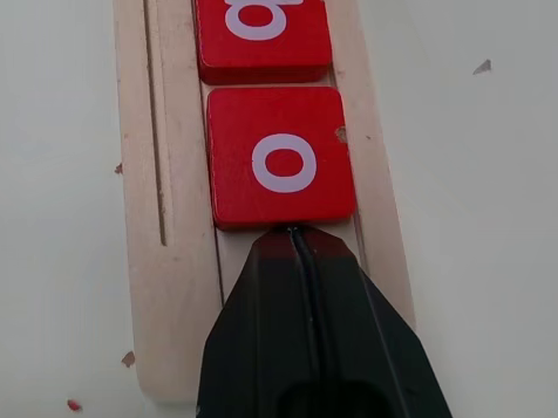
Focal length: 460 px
the surface at 208,347 depth value:
7 centimetres
distance between the surface at 109,76 and the surface at 102,149:
2 centimetres
the surface at 208,347 distance from the surface at 311,47:
7 centimetres
line length the surface at 80,251 to the surface at 21,111:
3 centimetres
depth of the surface at 311,47:
10 centimetres
the surface at 109,76 camera distance:
10 centimetres
camera range to the surface at 80,251:
9 centimetres
the surface at 21,111 depth:
10 centimetres
